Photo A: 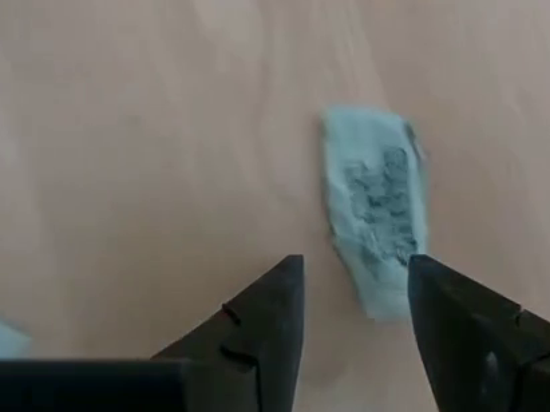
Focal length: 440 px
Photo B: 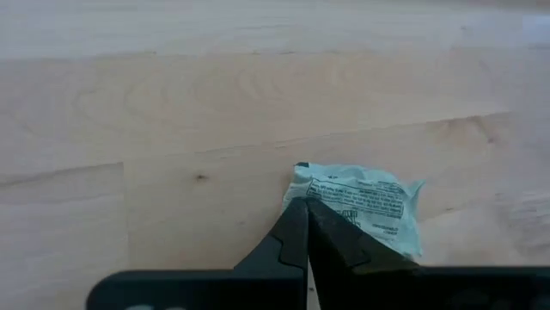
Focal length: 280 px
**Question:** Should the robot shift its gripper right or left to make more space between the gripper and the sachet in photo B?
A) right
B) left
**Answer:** B

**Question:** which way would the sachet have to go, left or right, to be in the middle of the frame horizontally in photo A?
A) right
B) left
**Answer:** B

